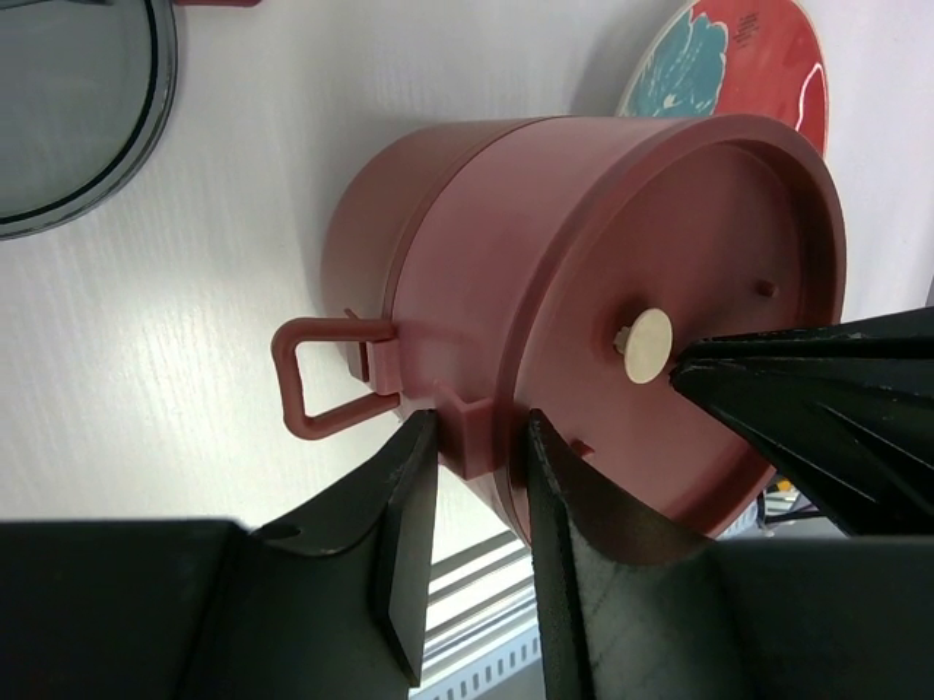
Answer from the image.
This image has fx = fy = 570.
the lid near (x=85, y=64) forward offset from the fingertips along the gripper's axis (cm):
11
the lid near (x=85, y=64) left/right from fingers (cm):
13 left
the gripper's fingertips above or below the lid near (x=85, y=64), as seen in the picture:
below
